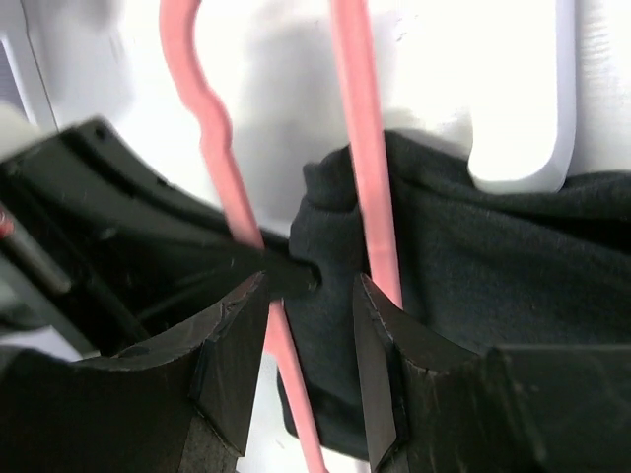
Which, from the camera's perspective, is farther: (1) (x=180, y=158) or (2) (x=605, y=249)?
(1) (x=180, y=158)

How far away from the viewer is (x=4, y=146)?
148mm

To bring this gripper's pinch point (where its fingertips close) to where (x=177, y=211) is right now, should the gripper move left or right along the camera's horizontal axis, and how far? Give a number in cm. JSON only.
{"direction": "left", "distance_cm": 5.8}

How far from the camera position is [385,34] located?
0.566ft

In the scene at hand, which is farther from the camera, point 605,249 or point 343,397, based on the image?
point 343,397

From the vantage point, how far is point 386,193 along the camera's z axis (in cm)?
15.1

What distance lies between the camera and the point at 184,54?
0.126 meters

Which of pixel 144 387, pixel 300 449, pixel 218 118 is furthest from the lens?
pixel 300 449

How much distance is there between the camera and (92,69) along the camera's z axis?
360mm

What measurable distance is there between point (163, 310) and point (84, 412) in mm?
134

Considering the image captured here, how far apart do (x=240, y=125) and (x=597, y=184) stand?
20.1 cm

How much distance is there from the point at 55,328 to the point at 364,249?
5.03 inches

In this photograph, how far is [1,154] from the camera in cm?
14.2

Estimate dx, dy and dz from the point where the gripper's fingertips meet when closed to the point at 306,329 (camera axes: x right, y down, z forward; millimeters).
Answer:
(-3, 29, 45)

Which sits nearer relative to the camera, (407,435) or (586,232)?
(407,435)

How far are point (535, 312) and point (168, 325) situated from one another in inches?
5.97

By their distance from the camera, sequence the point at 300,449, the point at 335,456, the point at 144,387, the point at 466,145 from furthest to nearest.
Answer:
1. the point at 300,449
2. the point at 335,456
3. the point at 466,145
4. the point at 144,387

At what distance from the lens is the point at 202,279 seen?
172 millimetres

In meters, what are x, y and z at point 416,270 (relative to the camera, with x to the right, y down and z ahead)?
(0.041, 0.016, 0.170)

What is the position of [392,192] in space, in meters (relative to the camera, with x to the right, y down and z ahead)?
(0.029, -0.017, 0.162)

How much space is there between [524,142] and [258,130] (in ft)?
0.520

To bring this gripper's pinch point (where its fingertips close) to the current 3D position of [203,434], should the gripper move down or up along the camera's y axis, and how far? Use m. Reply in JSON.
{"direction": "down", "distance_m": 0.020}

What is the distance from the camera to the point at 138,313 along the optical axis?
16.4cm

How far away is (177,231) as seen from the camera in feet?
0.520

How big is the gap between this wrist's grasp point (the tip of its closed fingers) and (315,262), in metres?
0.024

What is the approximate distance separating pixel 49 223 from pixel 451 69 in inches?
6.55

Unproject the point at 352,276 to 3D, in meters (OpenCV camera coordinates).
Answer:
(0.013, 0.018, 0.171)
